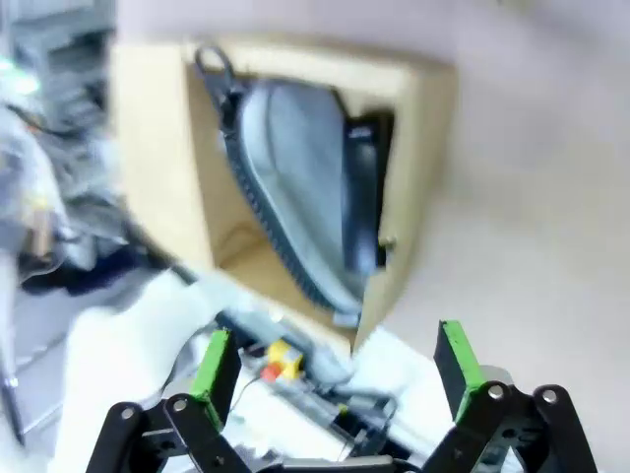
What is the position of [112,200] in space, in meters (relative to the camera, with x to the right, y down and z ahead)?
(-1.402, -0.299, 2.190)

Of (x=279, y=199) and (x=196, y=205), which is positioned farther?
(x=196, y=205)

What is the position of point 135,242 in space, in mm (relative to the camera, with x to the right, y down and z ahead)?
(-1121, -5, 2035)

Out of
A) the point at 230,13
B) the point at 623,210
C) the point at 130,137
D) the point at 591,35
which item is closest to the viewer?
the point at 591,35

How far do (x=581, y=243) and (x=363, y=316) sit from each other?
178 millimetres

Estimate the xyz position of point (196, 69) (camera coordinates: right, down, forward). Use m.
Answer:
(-0.097, -0.141, 0.255)

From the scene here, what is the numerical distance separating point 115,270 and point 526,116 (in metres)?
2.975

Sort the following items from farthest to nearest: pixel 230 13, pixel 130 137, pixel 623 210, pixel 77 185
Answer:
pixel 77 185, pixel 130 137, pixel 230 13, pixel 623 210

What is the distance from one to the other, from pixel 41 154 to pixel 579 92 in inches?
90.45

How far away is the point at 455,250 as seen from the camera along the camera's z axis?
0.287 meters

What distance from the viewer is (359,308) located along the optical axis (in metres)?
0.288

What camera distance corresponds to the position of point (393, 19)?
0.717ft

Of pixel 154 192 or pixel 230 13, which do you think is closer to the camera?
pixel 230 13

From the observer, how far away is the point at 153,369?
456 mm

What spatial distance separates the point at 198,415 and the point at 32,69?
2087mm

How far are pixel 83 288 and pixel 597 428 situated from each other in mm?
2960

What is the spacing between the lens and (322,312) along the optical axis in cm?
33.8

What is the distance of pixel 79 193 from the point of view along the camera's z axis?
1950mm

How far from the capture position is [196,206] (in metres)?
0.336

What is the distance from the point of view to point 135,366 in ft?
1.432

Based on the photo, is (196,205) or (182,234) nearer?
(196,205)

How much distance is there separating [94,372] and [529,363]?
0.547 meters

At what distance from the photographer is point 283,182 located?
261 mm
